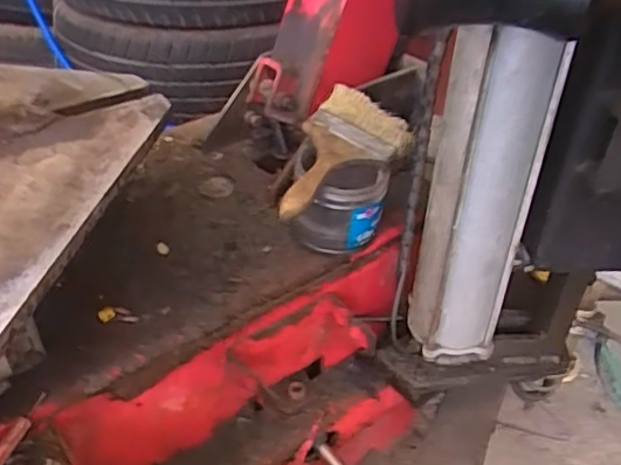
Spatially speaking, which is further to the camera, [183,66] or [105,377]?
[183,66]

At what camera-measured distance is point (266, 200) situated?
0.81 meters

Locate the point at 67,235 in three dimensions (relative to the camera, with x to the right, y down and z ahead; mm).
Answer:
(-185, 2, 496)

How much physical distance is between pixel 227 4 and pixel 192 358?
2.368 feet

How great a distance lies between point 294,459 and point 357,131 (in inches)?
15.68

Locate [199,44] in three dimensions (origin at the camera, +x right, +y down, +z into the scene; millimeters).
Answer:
(-202, -341, 1193)

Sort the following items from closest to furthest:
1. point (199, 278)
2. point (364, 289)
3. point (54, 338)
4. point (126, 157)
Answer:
point (126, 157)
point (54, 338)
point (199, 278)
point (364, 289)

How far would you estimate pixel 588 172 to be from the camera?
0.57 metres

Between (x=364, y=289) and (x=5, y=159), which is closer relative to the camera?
(x=5, y=159)

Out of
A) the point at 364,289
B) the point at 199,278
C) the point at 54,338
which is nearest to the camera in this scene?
the point at 54,338

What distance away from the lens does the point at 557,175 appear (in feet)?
1.98

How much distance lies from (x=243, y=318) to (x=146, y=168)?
321mm

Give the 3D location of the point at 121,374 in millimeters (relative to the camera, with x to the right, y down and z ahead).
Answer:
(-181, 136, 625)

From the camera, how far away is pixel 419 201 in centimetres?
67.1

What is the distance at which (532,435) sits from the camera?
3.919 feet

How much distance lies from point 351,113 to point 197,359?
0.31m

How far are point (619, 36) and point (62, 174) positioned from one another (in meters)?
0.46

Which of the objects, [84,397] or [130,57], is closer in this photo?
[84,397]

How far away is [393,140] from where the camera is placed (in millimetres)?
710

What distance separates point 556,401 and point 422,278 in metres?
0.68

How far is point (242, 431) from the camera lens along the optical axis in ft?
2.58

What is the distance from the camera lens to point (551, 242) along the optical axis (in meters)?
0.64

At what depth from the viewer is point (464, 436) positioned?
82.8 centimetres
